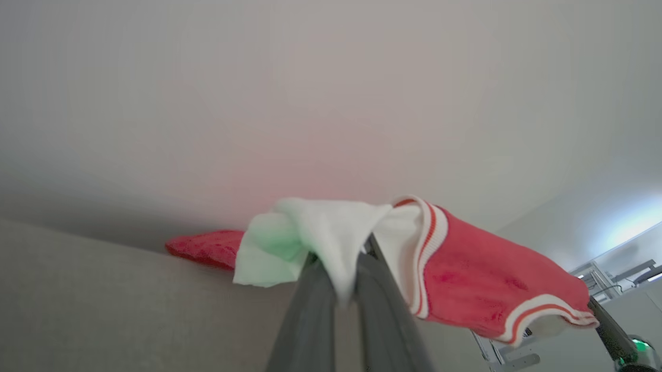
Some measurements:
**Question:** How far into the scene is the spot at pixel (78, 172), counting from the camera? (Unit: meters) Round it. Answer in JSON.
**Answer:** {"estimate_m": 0.30}

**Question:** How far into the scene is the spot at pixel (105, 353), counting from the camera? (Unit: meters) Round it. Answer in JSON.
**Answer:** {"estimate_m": 0.23}

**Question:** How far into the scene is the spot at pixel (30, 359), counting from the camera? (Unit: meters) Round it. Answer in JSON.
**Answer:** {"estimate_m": 0.19}

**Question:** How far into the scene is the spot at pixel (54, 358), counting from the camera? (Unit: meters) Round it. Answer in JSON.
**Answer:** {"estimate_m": 0.20}

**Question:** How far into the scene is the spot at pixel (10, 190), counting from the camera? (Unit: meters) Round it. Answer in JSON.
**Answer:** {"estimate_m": 0.30}

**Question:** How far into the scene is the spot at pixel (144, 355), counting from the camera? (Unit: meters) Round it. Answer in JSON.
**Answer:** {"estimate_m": 0.24}

